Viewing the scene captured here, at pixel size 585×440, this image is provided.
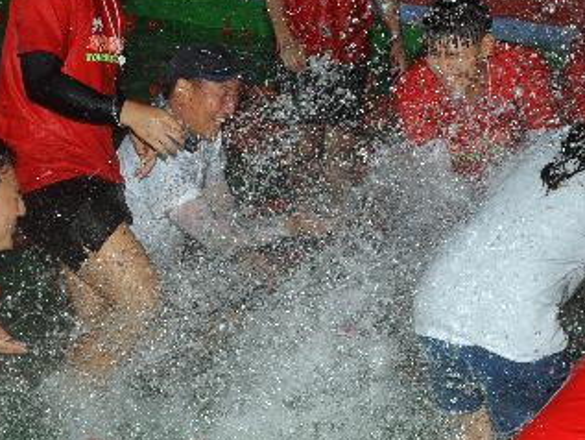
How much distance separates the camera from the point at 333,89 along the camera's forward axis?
7.80 metres

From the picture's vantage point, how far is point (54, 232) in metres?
5.94

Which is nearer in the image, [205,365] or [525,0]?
[205,365]

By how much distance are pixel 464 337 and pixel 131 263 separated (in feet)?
5.03

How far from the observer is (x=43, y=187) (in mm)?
6023

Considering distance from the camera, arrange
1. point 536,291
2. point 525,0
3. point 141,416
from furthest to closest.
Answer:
point 525,0
point 141,416
point 536,291

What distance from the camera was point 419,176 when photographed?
23.6 feet

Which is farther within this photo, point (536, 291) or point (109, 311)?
point (109, 311)

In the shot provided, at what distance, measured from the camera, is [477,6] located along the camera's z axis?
21.5ft

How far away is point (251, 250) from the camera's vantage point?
21.7 feet

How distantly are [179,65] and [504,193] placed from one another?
1718 mm

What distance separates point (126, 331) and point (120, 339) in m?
0.04

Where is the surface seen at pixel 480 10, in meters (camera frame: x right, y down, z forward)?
(0.71, -0.79, 6.53)

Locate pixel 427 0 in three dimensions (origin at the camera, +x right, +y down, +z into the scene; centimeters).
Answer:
(91, -148, 1173)

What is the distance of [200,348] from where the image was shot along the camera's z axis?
6416mm

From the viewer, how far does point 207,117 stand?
6.16 metres

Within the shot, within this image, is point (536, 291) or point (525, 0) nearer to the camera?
point (536, 291)

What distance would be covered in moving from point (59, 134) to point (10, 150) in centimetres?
102

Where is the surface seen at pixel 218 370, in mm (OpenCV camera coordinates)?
(-265, 539, 6306)

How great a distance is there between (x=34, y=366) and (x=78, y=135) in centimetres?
95

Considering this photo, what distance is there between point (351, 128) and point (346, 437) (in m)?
2.19

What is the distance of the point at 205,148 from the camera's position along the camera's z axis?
6383 mm

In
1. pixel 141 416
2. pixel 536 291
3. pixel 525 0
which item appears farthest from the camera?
pixel 525 0
